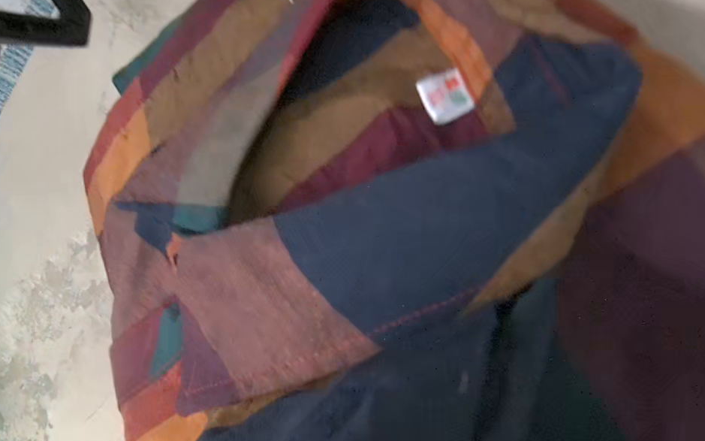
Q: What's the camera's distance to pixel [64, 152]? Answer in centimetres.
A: 35.9 centimetres.
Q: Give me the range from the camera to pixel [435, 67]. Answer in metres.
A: 0.195 metres.
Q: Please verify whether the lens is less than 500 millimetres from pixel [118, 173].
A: Yes.
